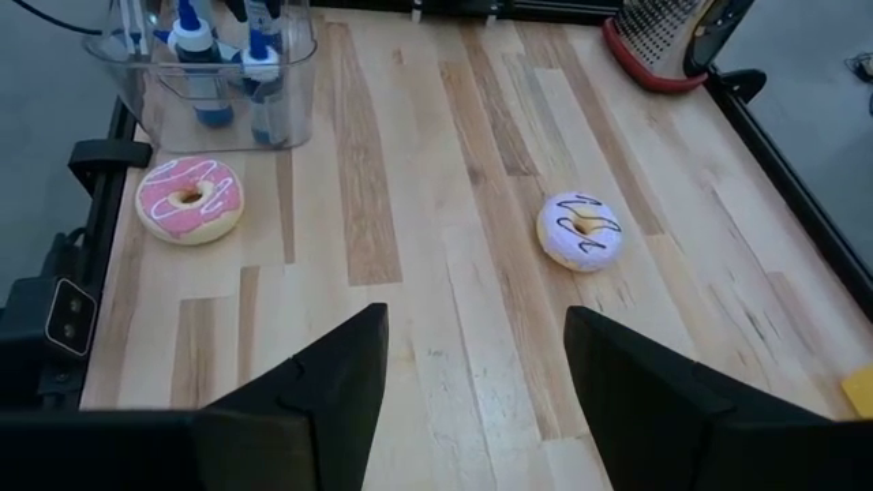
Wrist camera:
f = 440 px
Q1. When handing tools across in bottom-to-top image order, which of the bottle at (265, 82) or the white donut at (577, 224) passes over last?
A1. The bottle.

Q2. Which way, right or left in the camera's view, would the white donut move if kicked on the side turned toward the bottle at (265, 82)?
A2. Right.

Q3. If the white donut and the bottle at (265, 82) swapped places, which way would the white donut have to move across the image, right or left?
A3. Left.

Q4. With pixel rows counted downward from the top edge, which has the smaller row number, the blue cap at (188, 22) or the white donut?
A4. The blue cap.

